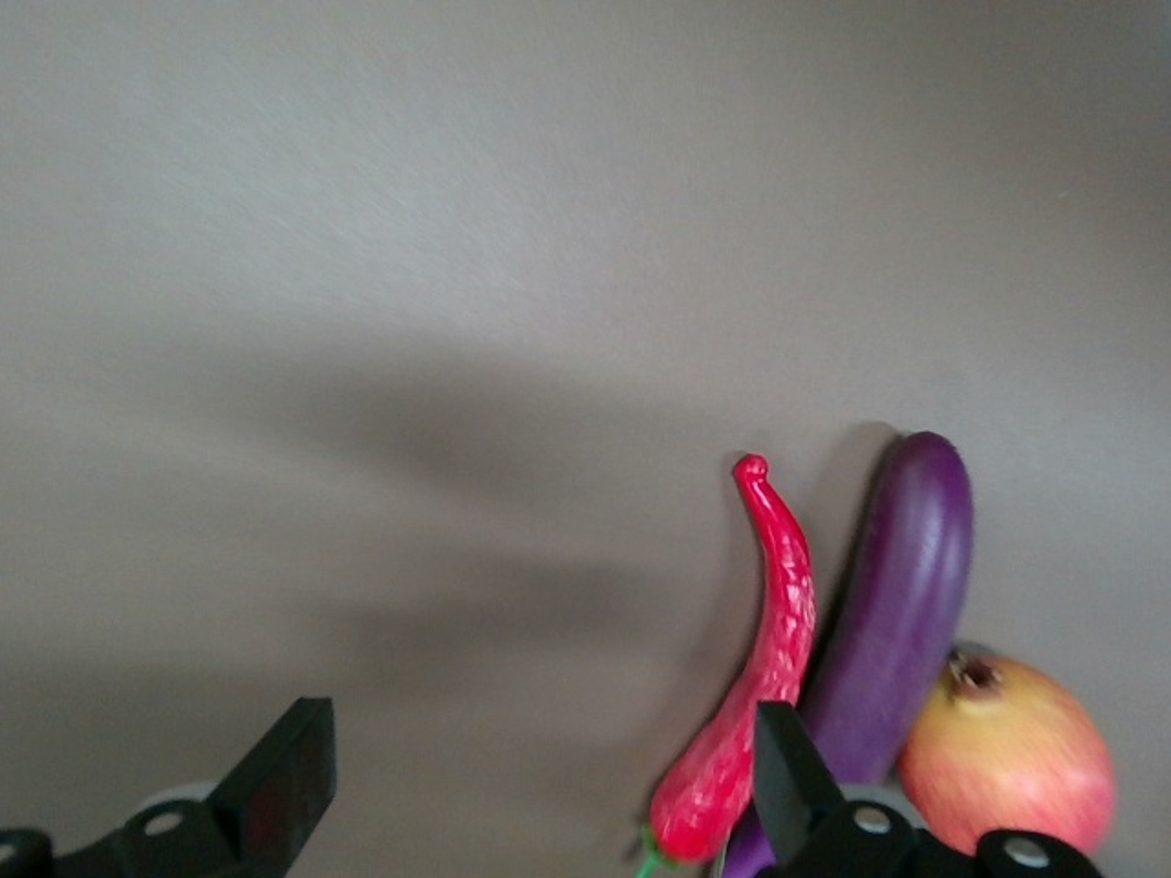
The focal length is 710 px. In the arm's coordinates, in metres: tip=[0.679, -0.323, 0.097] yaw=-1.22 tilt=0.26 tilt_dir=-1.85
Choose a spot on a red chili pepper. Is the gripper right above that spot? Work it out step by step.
Red chili pepper: at (705, 791)
Going straight down, the gripper lands at: (504, 553)
Offset right in the image ≈ 0.070 m
Offset up in the image ≈ -0.094 m
Image right, in the arm's axes = (cos(yaw), sin(yaw)) = (cos(-1.22), sin(-1.22)) = (0.344, -0.939)
Image up, in the arm's axes = (-sin(yaw), cos(yaw)) = (0.939, 0.344)
Move = offset right * image right + offset up * image up = 0.070 * (0.344, -0.939) + (-0.094) * (0.939, 0.344) = (-0.064, -0.098) m
Target = tip + move = (0.679, -0.323) + (-0.064, -0.098) = (0.615, -0.421) m
Distance to move = sqrt((-0.064)^2 + (-0.098)^2) = 0.117 m
Lined up (within 0.02 m)? 0.117 >= 0.02, so no
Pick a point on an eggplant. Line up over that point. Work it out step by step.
Eggplant: at (891, 635)
Going straight down, the gripper lands at: (504, 553)
Offset right in the image ≈ 0.141 m
Offset up in the image ≈ -0.034 m
Image right, in the arm's axes = (cos(yaw), sin(yaw)) = (cos(-1.22), sin(-1.22)) = (0.344, -0.939)
Image up, in the arm's axes = (-sin(yaw), cos(yaw)) = (0.939, 0.344)
Move = offset right * image right + offset up * image up = 0.141 * (0.344, -0.939) + (-0.034) * (0.939, 0.344) = (0.017, -0.144) m
Target = tip + move = (0.679, -0.323) + (0.017, -0.144) = (0.696, -0.467) m
Distance to move = sqrt(0.017^2 + (-0.144)^2) = 0.145 m
Lined up before the move (within 0.02 m)? 0.145 >= 0.02, so no
